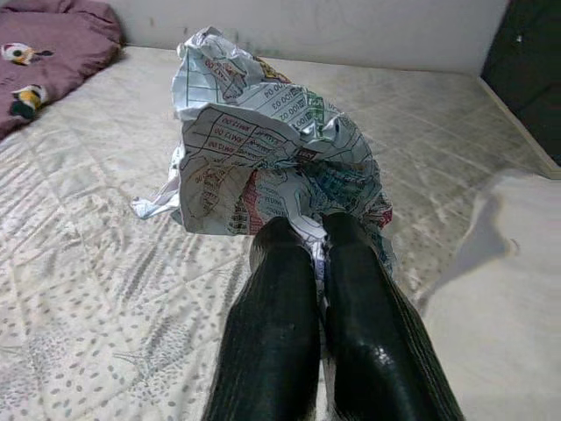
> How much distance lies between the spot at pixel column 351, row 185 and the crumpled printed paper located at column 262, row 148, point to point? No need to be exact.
~0.03 metres
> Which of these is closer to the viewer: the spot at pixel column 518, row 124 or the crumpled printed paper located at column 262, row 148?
The crumpled printed paper located at column 262, row 148 is nearer the lens.
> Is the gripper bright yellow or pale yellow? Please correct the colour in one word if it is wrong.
Black.
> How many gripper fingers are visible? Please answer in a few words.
Two gripper fingers.
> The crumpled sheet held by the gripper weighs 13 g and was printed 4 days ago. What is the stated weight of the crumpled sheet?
The crumpled sheet is stated to weigh 13 g.
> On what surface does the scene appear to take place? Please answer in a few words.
A pale, patterned mattress.
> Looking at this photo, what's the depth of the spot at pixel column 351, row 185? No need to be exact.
Roughly 0.12 metres from the viewpoint.
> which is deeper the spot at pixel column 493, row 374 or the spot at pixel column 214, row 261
I'd go with the spot at pixel column 214, row 261.
